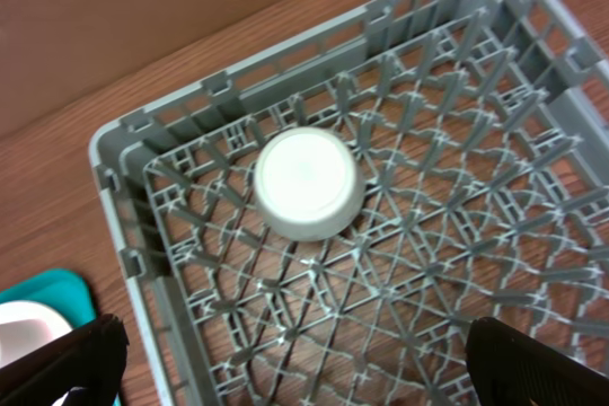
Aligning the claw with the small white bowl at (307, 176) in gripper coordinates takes 0.9 cm to the right and 5.1 cm down.
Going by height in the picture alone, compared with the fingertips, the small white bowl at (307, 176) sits higher.
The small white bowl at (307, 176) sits 25.8 cm from the gripper's fingertips.
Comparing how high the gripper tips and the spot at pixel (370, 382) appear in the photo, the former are higher.
